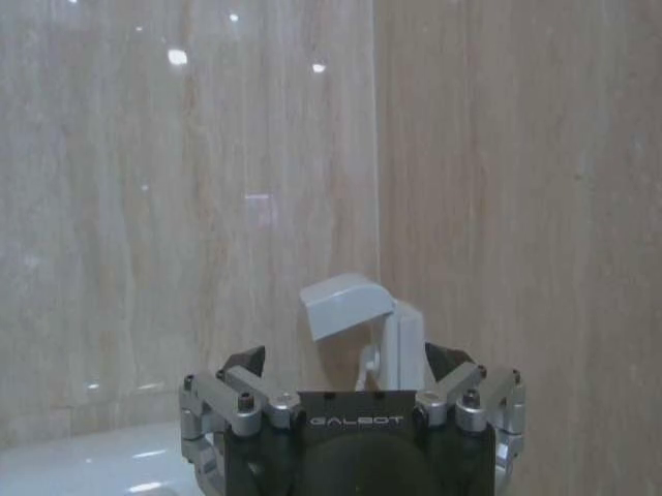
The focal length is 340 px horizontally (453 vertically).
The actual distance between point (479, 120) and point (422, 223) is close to 0.129 metres.
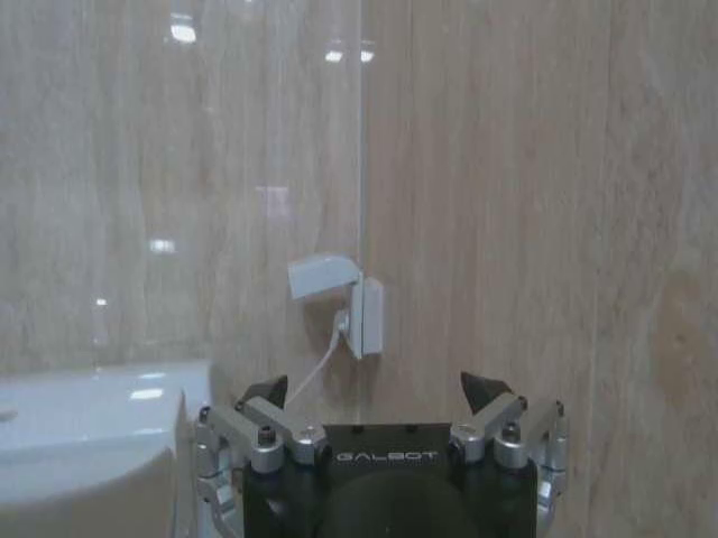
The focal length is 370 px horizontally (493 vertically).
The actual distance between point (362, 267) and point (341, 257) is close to 0.077 metres.
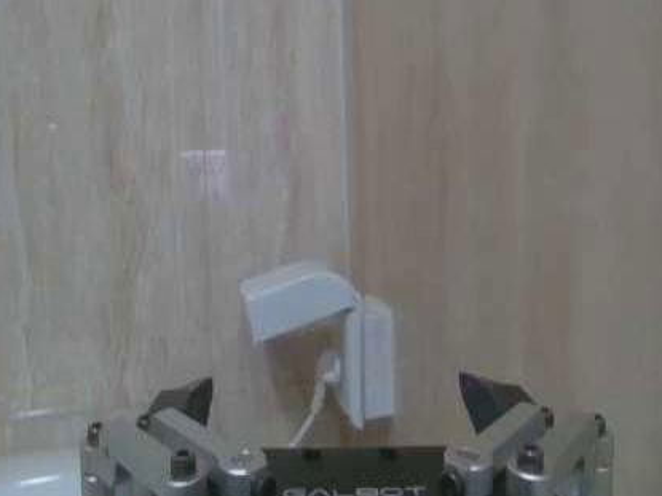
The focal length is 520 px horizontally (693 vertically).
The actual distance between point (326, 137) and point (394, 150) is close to 0.110 metres.
